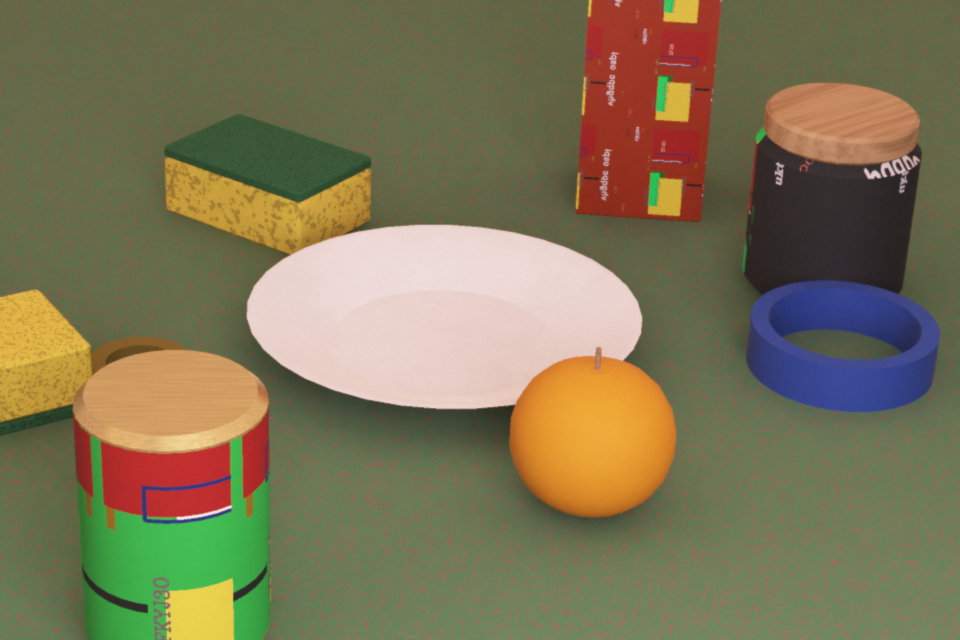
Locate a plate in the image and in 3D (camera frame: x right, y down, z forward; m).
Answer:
[438,313], at (-0.021, -0.003, 1.122)

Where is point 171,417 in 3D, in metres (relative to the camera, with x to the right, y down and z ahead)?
(-0.115, 0.036, 0.811)

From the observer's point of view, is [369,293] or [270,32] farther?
[270,32]

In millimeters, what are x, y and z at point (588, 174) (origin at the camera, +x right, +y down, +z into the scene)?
(61, -82, 1232)

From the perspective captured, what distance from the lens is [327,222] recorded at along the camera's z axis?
1189 millimetres

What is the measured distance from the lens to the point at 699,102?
120.7cm

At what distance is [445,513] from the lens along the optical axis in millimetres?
962

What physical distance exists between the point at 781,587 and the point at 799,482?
8.7 centimetres

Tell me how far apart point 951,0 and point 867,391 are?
24.81 inches

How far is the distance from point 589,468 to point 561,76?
55.5 cm

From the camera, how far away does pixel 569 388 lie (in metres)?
0.935

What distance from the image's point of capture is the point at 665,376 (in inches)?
42.52

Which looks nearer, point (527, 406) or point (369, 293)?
point (527, 406)

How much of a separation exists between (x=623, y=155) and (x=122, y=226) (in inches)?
11.12

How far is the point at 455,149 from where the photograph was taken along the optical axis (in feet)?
4.332

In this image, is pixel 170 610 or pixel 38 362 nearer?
pixel 170 610

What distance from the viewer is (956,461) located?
1018 mm

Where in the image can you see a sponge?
(267,184)

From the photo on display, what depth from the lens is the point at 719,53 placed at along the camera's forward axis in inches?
58.38
